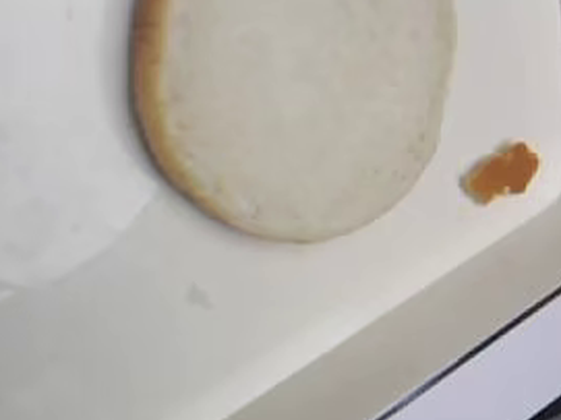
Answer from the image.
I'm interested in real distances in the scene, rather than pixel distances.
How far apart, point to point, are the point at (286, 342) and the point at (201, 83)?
I'd say 3.1 in.
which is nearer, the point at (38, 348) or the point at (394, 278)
The point at (38, 348) is in front.
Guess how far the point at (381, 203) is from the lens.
Estimated at 9.9 in.
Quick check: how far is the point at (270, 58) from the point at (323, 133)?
0.9 in or so.
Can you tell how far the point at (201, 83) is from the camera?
8.5 in from the camera.
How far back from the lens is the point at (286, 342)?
Roughly 10.3 in from the viewpoint.
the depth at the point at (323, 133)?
About 9.3 in from the camera.
